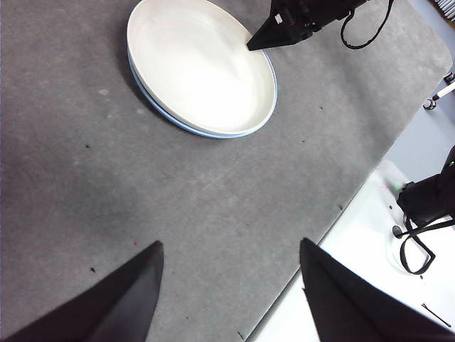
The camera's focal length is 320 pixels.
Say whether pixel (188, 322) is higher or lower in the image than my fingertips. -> Lower.
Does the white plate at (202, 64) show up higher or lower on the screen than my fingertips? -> Higher.
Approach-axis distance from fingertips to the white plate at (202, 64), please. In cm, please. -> 35.3 centimeters.
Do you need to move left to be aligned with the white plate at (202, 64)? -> Yes.
